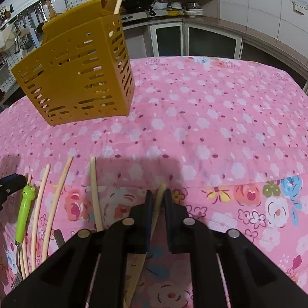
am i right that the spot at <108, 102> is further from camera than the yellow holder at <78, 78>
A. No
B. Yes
B
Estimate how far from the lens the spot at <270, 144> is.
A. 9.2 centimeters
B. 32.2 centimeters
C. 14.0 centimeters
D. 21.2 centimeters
C
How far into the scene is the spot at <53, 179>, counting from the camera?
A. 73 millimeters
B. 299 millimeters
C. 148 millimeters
C
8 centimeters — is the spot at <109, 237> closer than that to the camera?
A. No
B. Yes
B
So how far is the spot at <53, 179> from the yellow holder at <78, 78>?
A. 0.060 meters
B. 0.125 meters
B
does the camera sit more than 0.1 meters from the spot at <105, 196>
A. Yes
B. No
A
